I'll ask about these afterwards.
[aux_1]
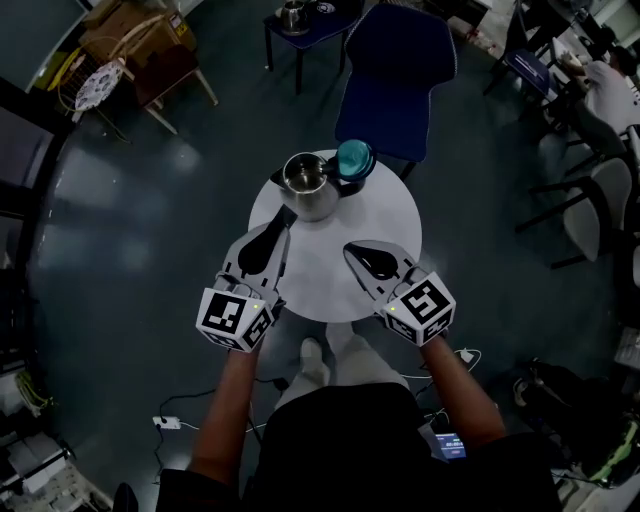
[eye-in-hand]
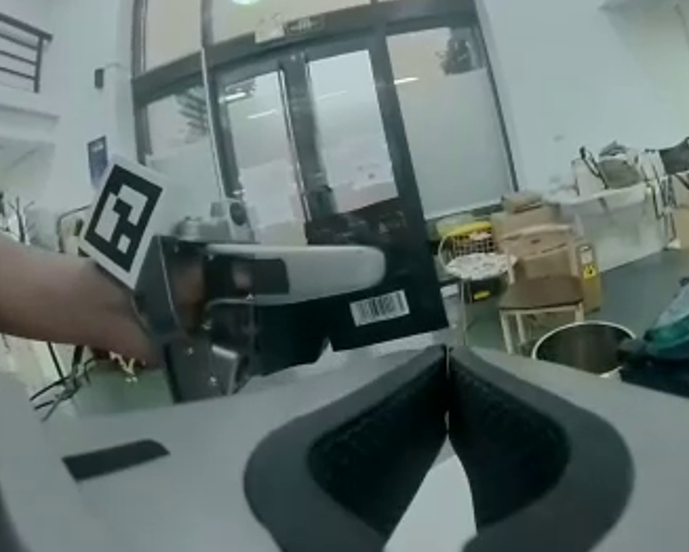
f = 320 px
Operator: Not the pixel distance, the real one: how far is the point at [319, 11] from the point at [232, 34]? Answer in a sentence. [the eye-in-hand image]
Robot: The actual distance between the point at [319, 11] and the point at [232, 34] is close to 0.98 metres.
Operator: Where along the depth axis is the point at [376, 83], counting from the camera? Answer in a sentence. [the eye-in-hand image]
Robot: The range from the camera to the point at [376, 83] is 2.73 metres.
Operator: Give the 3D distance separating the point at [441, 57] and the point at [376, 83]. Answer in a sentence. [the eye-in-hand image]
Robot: Going straight from the point at [441, 57] to the point at [376, 83] covers 0.72 metres.
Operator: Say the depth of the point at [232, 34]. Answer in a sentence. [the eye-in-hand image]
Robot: Along the camera's viewing axis, the point at [232, 34] is 2.86 metres out.
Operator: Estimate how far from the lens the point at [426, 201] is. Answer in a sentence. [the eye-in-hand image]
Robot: By my estimate, the point at [426, 201] is 2.98 metres from the camera.
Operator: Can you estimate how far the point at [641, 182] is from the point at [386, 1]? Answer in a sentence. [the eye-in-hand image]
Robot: A string stretched from the point at [386, 1] to the point at [641, 182] would measure 2.94 metres.
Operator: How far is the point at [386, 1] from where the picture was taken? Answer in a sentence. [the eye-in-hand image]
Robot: The point at [386, 1] lies at roughly 2.43 metres from the camera.
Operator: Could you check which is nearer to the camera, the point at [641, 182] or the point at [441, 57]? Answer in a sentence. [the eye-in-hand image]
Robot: Looking at the point at [641, 182] and the point at [441, 57], the camera sits closer to the point at [641, 182].
